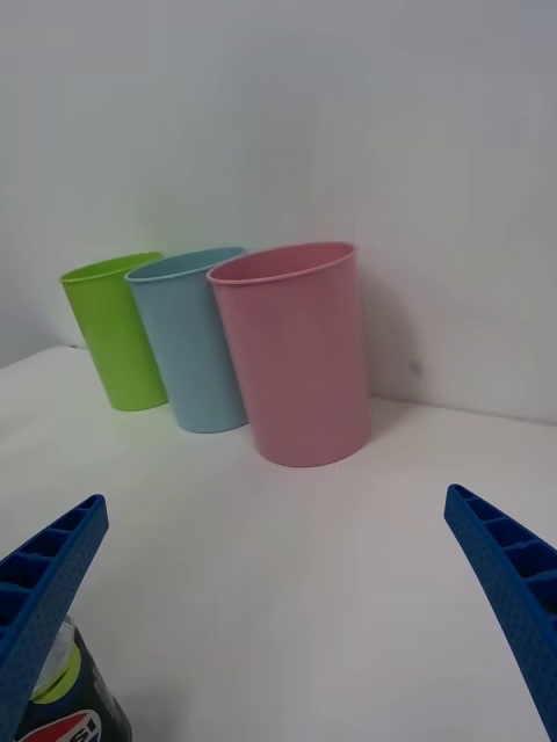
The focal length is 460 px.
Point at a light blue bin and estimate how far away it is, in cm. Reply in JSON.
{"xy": [180, 318], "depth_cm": 55.4}
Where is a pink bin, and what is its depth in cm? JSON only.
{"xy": [295, 339], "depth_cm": 45.4}
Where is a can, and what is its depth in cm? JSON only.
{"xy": [70, 693], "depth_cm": 23.9}
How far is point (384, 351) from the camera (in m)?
0.599
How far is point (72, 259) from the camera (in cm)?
95.8
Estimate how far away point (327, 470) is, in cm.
50.9
